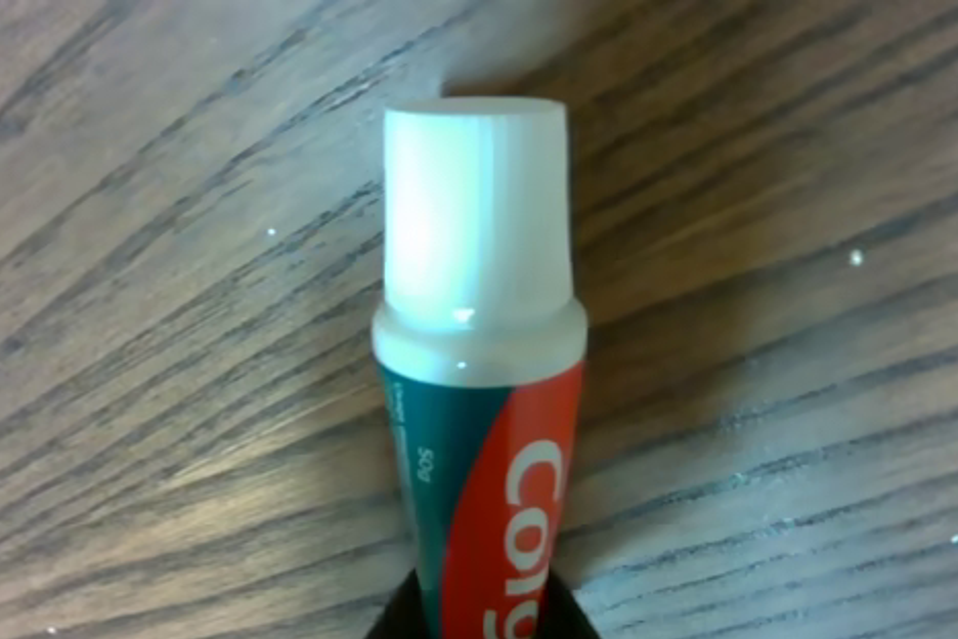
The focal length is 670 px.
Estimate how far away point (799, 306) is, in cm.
7.7
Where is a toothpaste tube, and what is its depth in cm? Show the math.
Pixel: (480, 320)
Endpoints: (392, 417), (574, 417)
Apparent size = 574 − 392 = 182 px
Physical size ≈ 1.8 cm
Depth = focal length × physical size ÷ apparent size = 670 × 1.8 ÷ 182 = 6.6 cm
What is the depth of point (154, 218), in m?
0.082
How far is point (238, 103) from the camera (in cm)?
7.5
